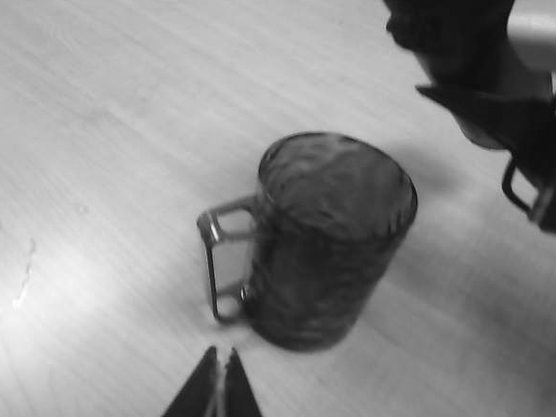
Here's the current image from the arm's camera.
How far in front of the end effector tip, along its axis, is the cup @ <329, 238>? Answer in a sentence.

Along where the gripper points, the separation between its tips and the cup @ <329, 238> is 80 mm.

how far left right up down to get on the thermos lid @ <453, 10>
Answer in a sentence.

To line the gripper up with the thermos lid @ <453, 10>, it should move 81 mm right and 60 mm up.

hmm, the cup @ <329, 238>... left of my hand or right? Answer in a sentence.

To grasp the cup @ <329, 238>, the jaws have to slide right.

